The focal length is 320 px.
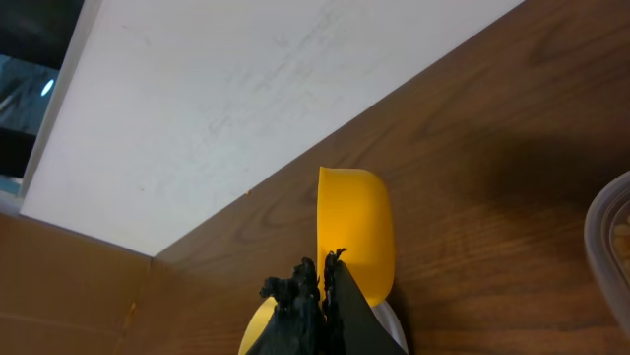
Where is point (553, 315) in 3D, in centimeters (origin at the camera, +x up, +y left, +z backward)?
(-9.4, -16.3, -21.2)

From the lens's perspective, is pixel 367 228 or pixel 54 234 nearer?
pixel 367 228

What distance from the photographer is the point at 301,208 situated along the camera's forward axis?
1.619 ft

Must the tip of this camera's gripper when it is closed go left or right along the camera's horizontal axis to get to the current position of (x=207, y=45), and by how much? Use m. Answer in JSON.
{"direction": "left", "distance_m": 0.138}

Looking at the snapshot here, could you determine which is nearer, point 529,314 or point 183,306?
point 529,314

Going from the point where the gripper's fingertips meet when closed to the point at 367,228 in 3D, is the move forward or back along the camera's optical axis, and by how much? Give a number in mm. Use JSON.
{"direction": "forward", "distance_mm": 22}

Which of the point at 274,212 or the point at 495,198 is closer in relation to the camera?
the point at 495,198

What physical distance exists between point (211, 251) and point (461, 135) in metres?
0.538

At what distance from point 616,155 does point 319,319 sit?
0.897 ft

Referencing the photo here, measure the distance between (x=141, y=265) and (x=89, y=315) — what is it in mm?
169

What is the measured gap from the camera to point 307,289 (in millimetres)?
82

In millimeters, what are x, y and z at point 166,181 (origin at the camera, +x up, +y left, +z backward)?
(-13, 300, -659)

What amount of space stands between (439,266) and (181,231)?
0.699 m

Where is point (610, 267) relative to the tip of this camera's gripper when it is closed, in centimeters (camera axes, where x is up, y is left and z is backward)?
(-0.9, -14.4, -5.8)

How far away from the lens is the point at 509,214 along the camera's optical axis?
26.3 cm

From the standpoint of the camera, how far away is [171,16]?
394mm

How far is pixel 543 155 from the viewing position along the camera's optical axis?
0.266 metres

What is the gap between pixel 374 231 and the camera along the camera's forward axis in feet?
0.386

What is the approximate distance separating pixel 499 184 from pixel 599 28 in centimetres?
16.6

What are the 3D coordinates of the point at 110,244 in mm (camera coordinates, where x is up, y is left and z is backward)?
(-196, 579, -911)

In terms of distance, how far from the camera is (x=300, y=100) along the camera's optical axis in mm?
478

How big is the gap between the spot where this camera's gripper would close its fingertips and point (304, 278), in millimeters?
9

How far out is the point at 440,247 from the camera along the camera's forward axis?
0.296 meters

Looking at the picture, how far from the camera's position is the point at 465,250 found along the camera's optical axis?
277 millimetres

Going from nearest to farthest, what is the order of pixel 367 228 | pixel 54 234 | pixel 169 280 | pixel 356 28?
pixel 367 228 → pixel 356 28 → pixel 169 280 → pixel 54 234

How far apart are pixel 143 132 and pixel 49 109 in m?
0.159

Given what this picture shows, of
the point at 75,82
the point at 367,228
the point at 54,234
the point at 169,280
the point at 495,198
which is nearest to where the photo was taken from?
the point at 367,228
